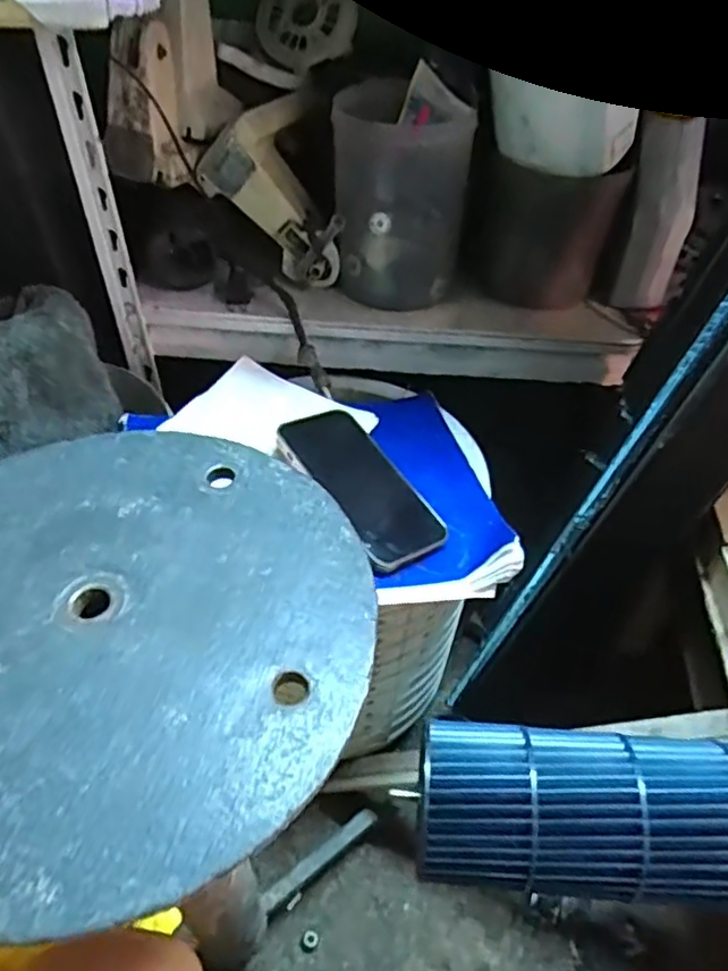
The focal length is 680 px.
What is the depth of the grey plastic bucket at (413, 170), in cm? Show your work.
Edge pixels: (419, 60), (432, 306)
Physical span across the view ~ 24.7 cm
Span in pixels = sqrt((432 - 419)**2 + (306 - 60)**2) = 246 px
Distance = focal length * physical span / span in pixels = 680 * 24.7 / 246 = 68.3 cm
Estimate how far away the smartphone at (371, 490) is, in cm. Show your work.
Edge pixels: (305, 418), (419, 560)
Physical span across the view ~ 15.3 cm
Span in pixels = sqrt((419 - 305)**2 + (560 - 418)**2) = 182 px
Distance = focal length * physical span / span in pixels = 680 * 15.3 / 182 = 57.2 cm
